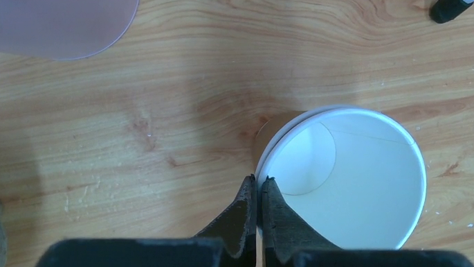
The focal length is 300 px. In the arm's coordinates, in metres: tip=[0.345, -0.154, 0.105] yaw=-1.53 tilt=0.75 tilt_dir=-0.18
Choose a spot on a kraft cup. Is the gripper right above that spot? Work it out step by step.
Kraft cup: pixel (338, 154)
Where the gripper would land: (237, 151)
Error right in the image: about 0.061 m
Error up in the image: about 0.006 m
Image right, in the arm's axes = (cos(yaw), sin(yaw)) = (cos(-1.53), sin(-1.53)) = (0.041, -0.999)
Image up, in the arm's axes = (-sin(yaw), cos(yaw)) = (0.999, 0.041)
Move = error right * image right + error up * image up = 0.061 * (0.041, -0.999) + 0.006 * (0.999, 0.041) = (0.008, -0.061) m
Goal = tip + move = (0.345, -0.154) + (0.008, -0.061) = (0.353, -0.215) m
Length of the move = sqrt(0.008^2 + (-0.061)^2) = 0.062 m
Lined up (within 0.02 m)? 0.062 >= 0.02, so no
